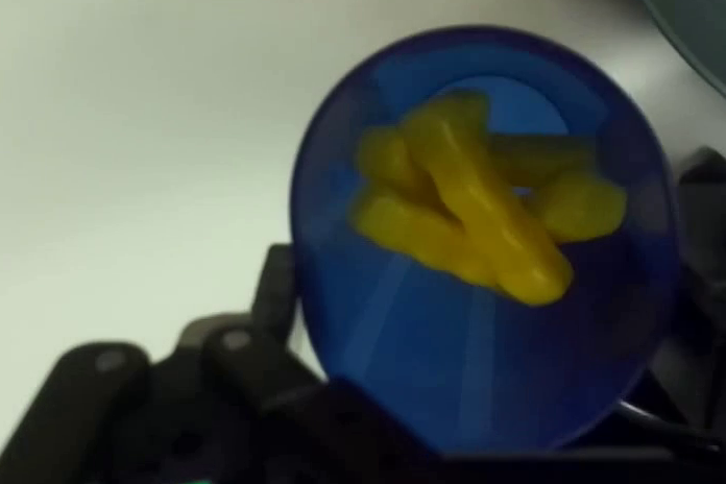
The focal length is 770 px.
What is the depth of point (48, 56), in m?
0.290
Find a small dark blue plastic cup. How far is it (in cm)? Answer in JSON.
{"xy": [500, 374], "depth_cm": 15.5}
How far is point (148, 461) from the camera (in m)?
0.112
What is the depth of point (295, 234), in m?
0.151
